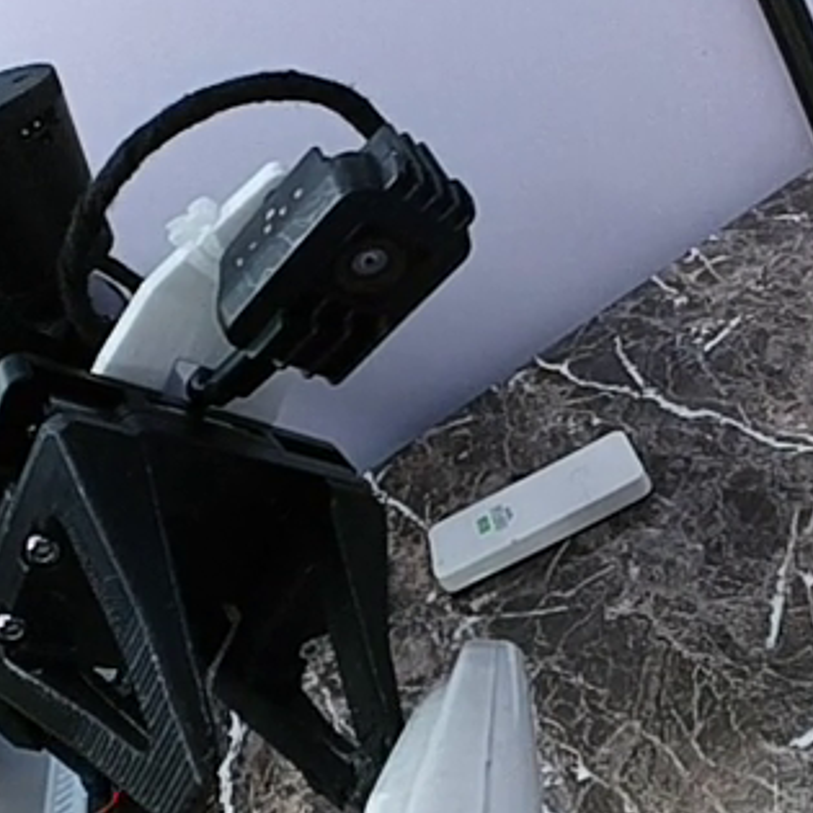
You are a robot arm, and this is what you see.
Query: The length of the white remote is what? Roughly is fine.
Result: 14 cm
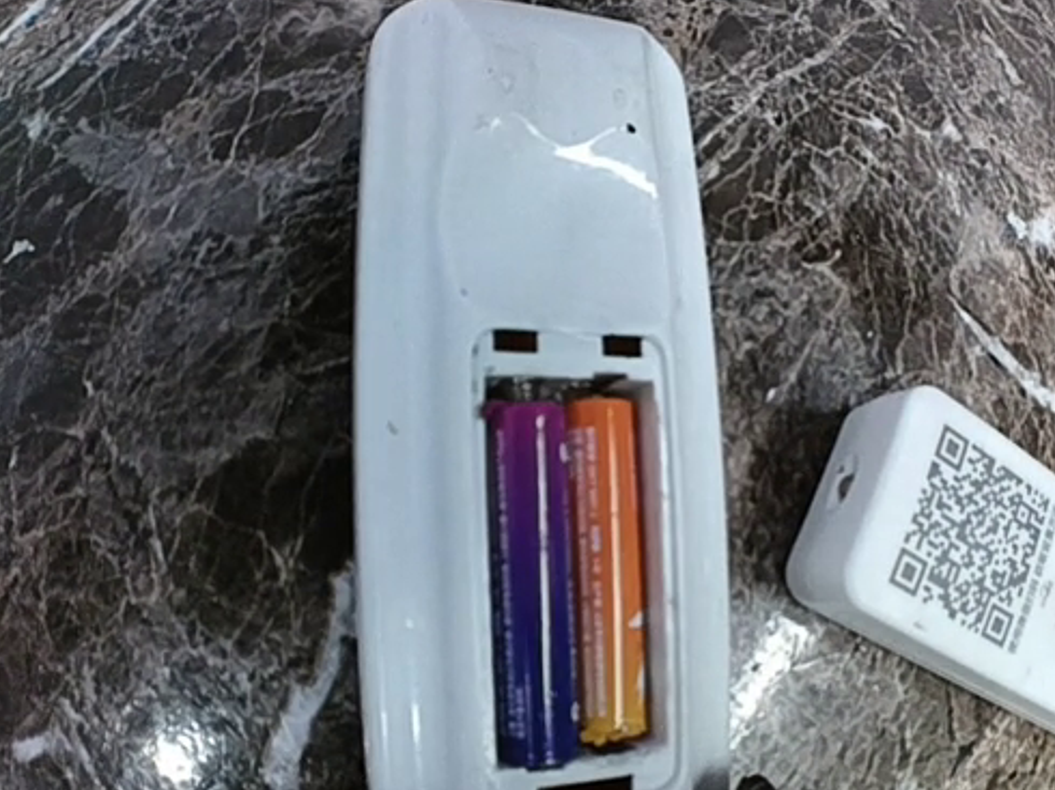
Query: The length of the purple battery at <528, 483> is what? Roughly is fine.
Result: 4 cm
